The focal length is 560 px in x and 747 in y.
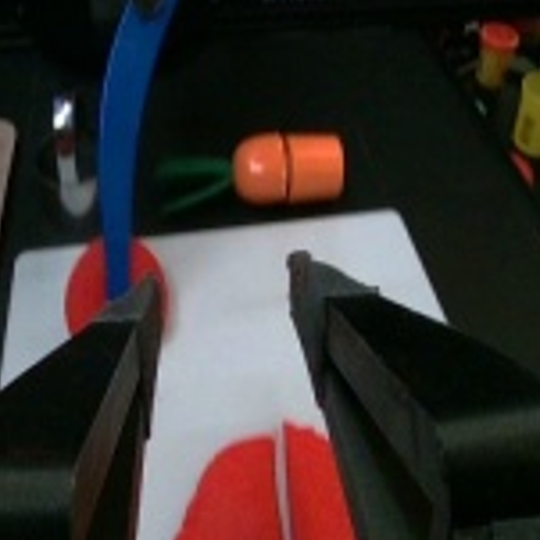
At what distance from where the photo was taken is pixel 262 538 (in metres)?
0.274

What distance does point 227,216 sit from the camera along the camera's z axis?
0.407 meters

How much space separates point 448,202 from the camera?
0.435 meters

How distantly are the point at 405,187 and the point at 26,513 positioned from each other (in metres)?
0.401

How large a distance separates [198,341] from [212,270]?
4.6 centimetres

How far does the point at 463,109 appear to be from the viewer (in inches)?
19.80

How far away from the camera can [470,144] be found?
47.5cm

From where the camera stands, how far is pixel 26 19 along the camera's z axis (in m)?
0.501

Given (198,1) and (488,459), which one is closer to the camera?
(488,459)

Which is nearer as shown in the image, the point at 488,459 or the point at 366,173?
the point at 488,459

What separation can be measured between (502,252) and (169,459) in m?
0.258

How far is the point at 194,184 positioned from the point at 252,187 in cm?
4.4

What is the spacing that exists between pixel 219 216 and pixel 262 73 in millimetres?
151

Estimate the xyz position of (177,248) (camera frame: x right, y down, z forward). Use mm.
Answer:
(-64, -11, 383)

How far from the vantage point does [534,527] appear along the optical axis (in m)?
0.078

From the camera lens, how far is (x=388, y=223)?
415mm

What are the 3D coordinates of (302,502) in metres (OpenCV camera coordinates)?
(0.015, 0.085, 0.287)

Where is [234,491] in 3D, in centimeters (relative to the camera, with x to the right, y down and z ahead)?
(-1.8, 8.2, 28.4)

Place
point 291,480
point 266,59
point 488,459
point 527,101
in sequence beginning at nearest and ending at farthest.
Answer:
point 488,459, point 291,480, point 266,59, point 527,101

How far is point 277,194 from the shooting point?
407 millimetres

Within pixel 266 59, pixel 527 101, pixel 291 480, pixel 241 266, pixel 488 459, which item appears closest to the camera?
pixel 488 459

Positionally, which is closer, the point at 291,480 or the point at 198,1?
the point at 291,480

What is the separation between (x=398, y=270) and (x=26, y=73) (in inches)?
13.58
